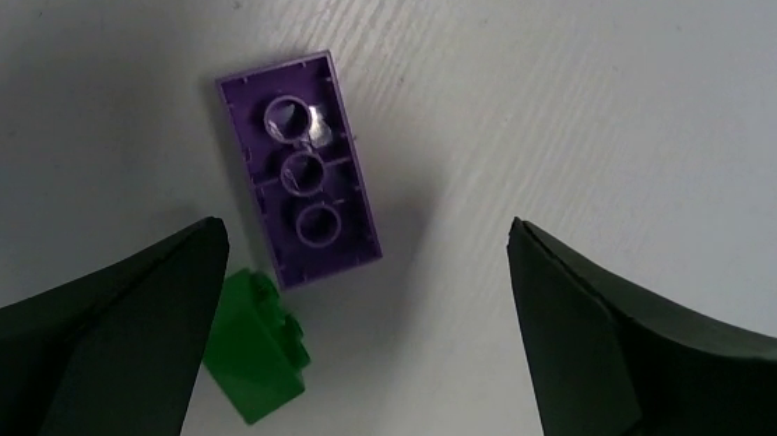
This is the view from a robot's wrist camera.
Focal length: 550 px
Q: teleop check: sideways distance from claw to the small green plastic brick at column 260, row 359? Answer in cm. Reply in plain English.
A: The side offset from the fingertips to the small green plastic brick at column 260, row 359 works out to 3.0 centimetres left.
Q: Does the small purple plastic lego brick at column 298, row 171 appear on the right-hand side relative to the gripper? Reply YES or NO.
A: NO.
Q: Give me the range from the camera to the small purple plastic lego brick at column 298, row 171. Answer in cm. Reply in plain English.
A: The depth at the small purple plastic lego brick at column 298, row 171 is 15.7 centimetres.
